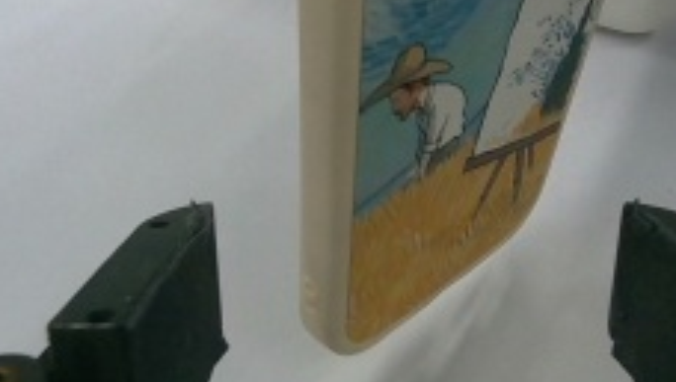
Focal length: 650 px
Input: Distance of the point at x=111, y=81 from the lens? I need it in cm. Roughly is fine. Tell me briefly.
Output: 27 centimetres.
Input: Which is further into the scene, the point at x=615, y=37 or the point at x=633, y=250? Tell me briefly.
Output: Farther: the point at x=615, y=37
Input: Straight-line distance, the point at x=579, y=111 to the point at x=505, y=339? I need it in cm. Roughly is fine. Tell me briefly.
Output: Estimated: 11 centimetres.
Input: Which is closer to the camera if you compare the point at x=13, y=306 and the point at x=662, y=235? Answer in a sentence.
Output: The closer one is the point at x=662, y=235.
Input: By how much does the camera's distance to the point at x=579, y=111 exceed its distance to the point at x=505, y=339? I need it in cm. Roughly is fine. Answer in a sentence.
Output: Depth difference is 7 centimetres.
